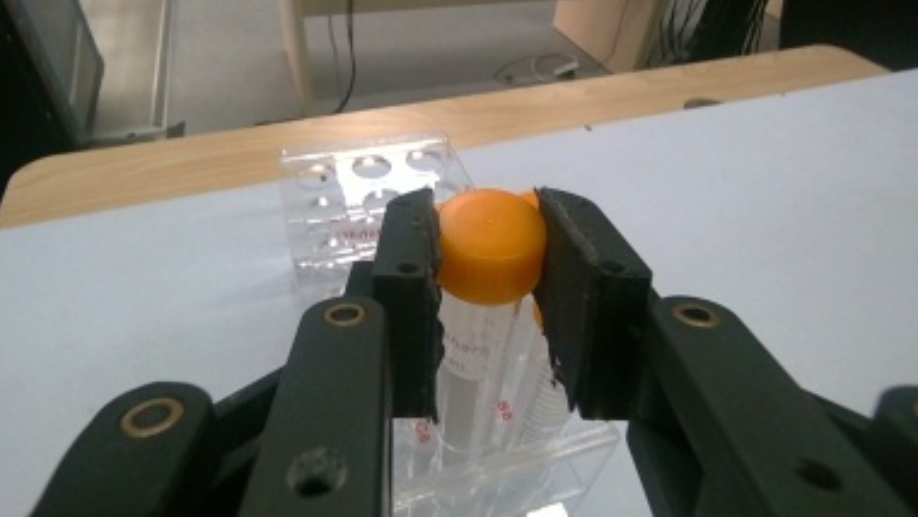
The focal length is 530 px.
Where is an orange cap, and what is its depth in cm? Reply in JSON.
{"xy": [501, 274], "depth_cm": 9.0}
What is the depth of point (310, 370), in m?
0.061
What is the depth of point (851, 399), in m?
0.234
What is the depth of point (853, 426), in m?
0.062
